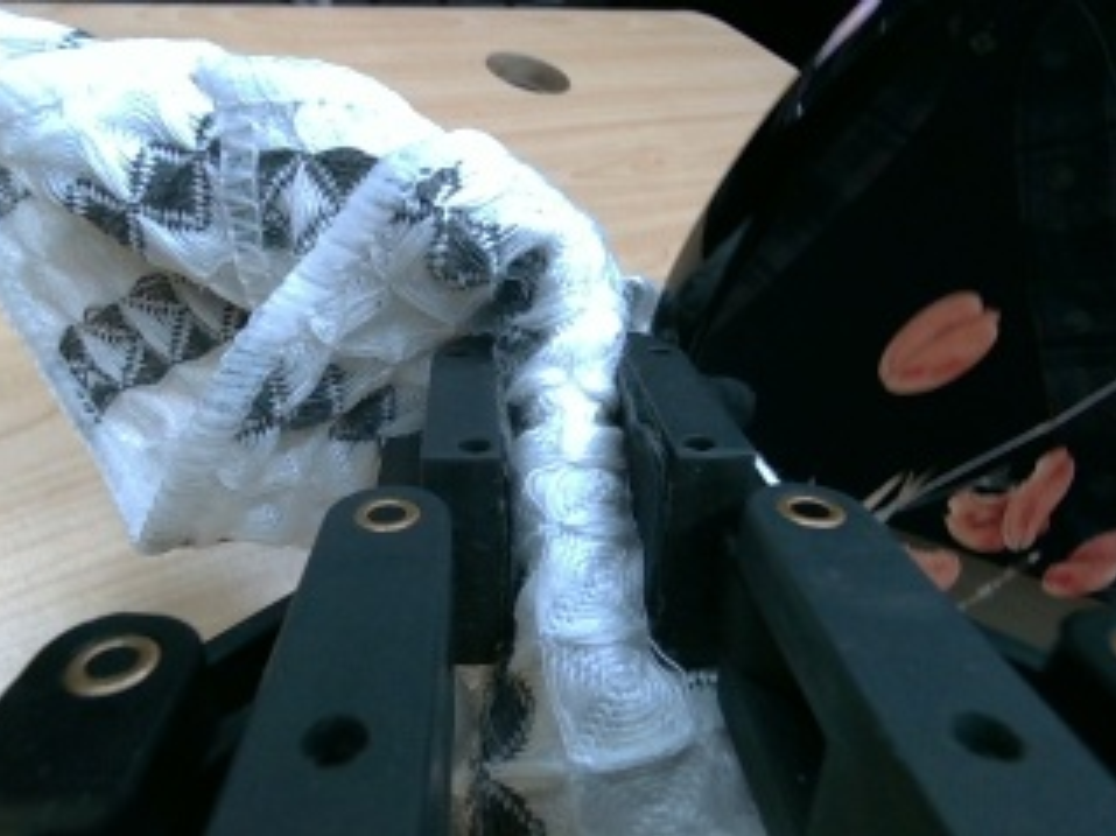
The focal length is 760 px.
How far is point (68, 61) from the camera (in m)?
0.10
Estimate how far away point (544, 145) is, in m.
0.37
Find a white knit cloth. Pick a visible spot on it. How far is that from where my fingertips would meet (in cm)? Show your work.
Where the fingertips would meet: at (533, 387), depth ≈ 10.8 cm
White knit cloth: at (246, 236), depth ≈ 10.0 cm
Forward = object depth - fingertip depth = 10.0 - 10.8 = -0.8 cm
Right of the fingertips ≈ -3.8 cm
Down from the fingertips ≈ -2.0 cm
Straight-line distance = √(forward² + right² + down²) = √((-0.8)² + (-3.8)² + (-2.0)²) = 4.4 cm
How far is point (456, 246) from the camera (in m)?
0.10
